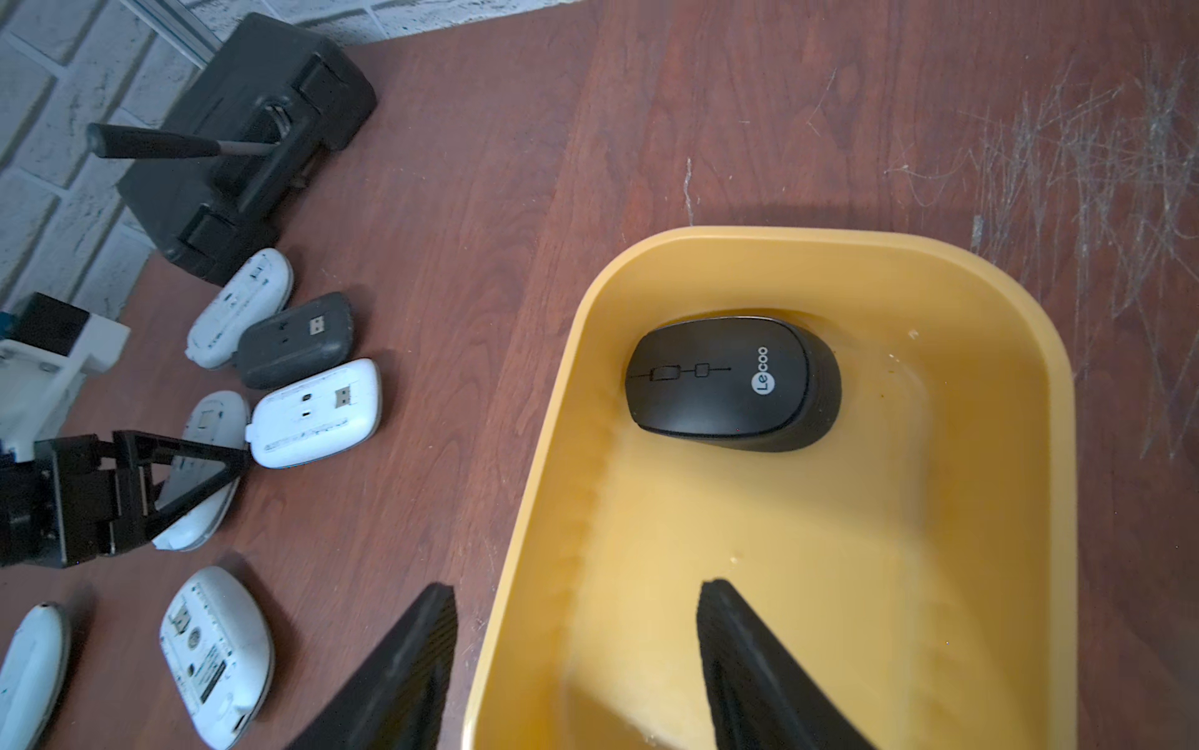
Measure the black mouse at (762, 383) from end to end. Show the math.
Actual span ≈ 9.7 cm
Opposite edges: (627, 370), (841, 392)
Span in the image = √((841 − 627)² + (392 − 370)²) = 215 px
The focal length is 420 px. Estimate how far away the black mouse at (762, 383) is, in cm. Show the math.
Distance = focal length × actual span / span in the image = 420 × 9.7 / 215 = 18.9 cm
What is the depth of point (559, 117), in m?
0.326
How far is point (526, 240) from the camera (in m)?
0.300
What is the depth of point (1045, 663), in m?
0.110
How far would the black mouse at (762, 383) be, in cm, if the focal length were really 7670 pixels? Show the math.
Distance = focal length × actual span / span in the image = 7670 × 9.7 / 215 = 346.0 cm
